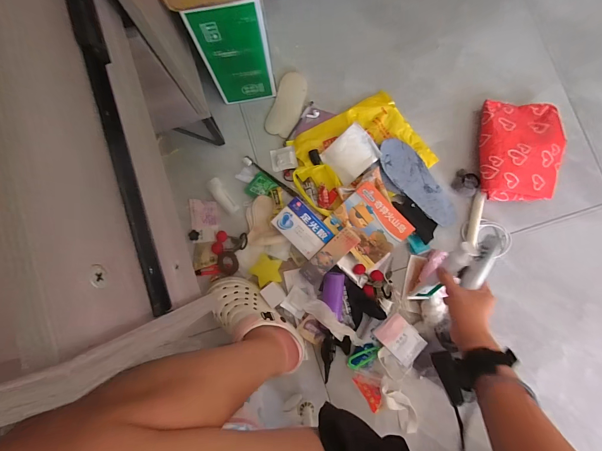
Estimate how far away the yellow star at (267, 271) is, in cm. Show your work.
Edges: (262, 254), (262, 288)
True span ≈ 7.8 cm
Span in pixels = 288 − 254 = 34 px
Focal length ≈ 280 px
Distance = focal length × true span / span in pixels = 280 × 7.8 / 34 = 64.2 cm
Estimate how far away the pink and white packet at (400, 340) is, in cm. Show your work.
Edges: (383, 321), (418, 356)
True span ≈ 10.7 cm
Span in pixels = √((418 − 383)² + (356 − 321)²) = 49 px
Distance = focal length × true span / span in pixels = 280 × 10.7 / 49 = 61.1 cm
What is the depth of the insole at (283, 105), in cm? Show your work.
Edges: (299, 72), (275, 135)
True span ≈ 16.8 cm
Span in pixels = √((299 − 275)² + (135 − 72)²) = 67 px
Distance = focal length × true span / span in pixels = 280 × 16.8 / 67 = 70.2 cm
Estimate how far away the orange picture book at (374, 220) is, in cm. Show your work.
Edges: (344, 200), (391, 251)
True span ≈ 15.4 cm
Span in pixels = √((391 − 344)² + (251 − 200)²) = 69 px
Distance = focal length × true span / span in pixels = 280 × 15.4 / 69 = 62.5 cm
